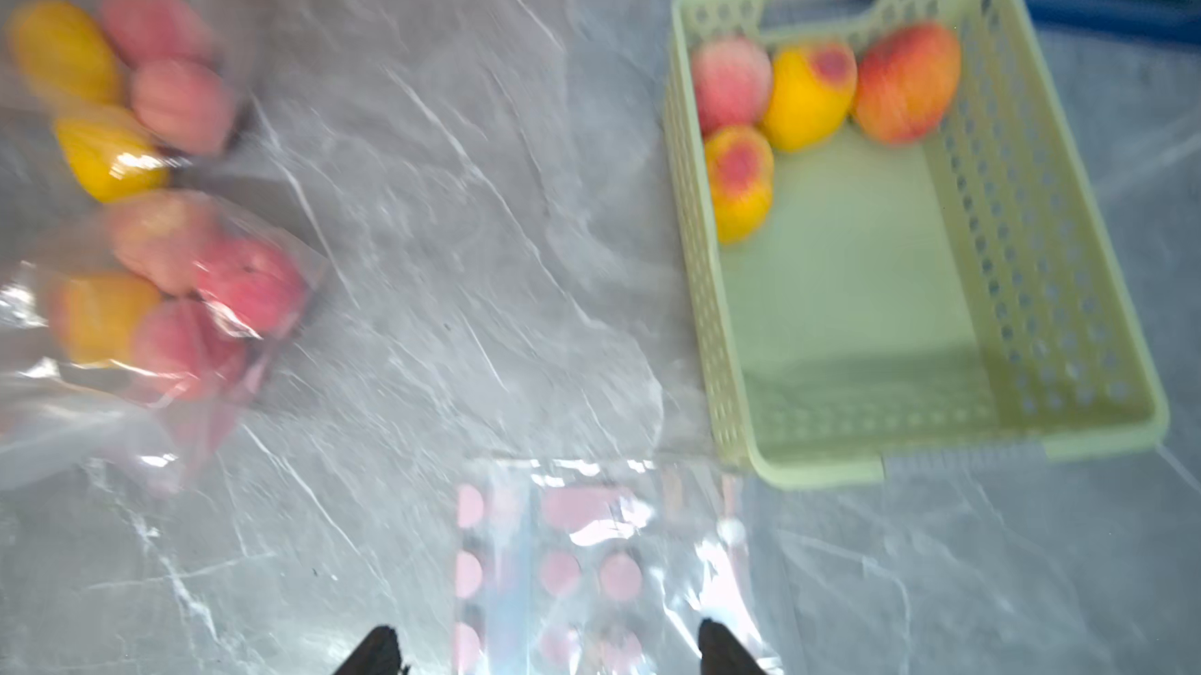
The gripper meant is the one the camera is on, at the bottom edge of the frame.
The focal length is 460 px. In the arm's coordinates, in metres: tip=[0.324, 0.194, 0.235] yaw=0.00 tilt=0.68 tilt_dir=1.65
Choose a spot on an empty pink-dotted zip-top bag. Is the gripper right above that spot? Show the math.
Empty pink-dotted zip-top bag: pixel (589, 569)
Going straight down, the gripper lands at: (569, 545)
Gap right in the picture ≈ 0.013 m
Gap up in the picture ≈ -0.014 m
Picture right, in the arm's axes = (cos(yaw), sin(yaw)) = (cos(0.00), sin(0.00)) = (1.000, 0.000)
Picture up, in the arm's axes = (-sin(yaw), cos(yaw)) = (0.000, 1.000)
Move = gap right · picture right + gap up · picture up = 0.013 · (1.000, 0.000) + (-0.014) · (0.000, 1.000) = (0.013, -0.014) m
Target = tip + move = (0.324, 0.194) + (0.013, -0.014) = (0.337, 0.180) m
Length of the move = √(0.013² + (-0.014)²) = 0.019 m
Lined up (within 0.02 m)? 0.019 < 0.02, so yes
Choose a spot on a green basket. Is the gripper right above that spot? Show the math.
Green basket: pixel (972, 413)
Going straight down, the gripper lands at: (569, 545)
Gap right in the picture ≈ 0.273 m
Gap up in the picture ≈ 0.084 m
Picture right, in the arm's axes = (cos(yaw), sin(yaw)) = (cos(0.00), sin(0.00)) = (1.000, 0.000)
Picture up, in the arm's axes = (-sin(yaw), cos(yaw)) = (0.000, 1.000)
Move = gap right · picture right + gap up · picture up = 0.273 · (1.000, 0.000) + 0.084 · (0.000, 1.000) = (0.273, 0.084) m
Target = tip + move = (0.324, 0.194) + (0.273, 0.084) = (0.597, 0.278) m
Length of the move = √(0.273² + 0.084²) = 0.286 m
Lined up (within 0.02 m)? 0.286 ≥ 0.02, so no
